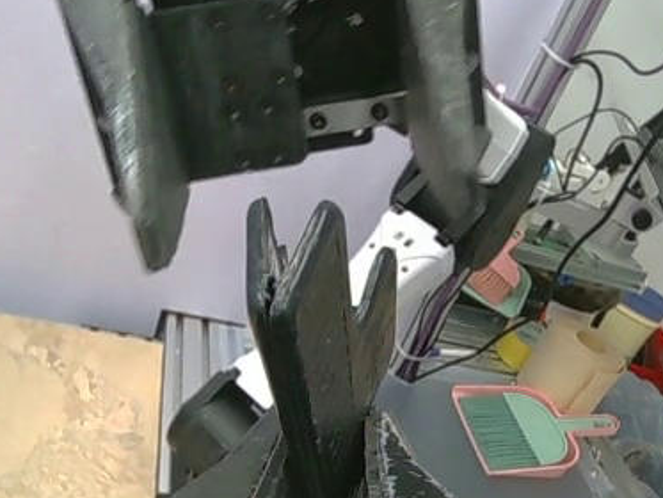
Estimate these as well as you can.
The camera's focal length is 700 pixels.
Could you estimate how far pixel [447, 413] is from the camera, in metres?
0.825m
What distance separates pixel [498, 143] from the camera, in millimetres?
511mm
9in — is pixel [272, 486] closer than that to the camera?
Yes
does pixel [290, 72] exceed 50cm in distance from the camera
No
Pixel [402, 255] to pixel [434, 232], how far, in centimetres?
3.4cm
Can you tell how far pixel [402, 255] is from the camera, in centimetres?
53.5cm
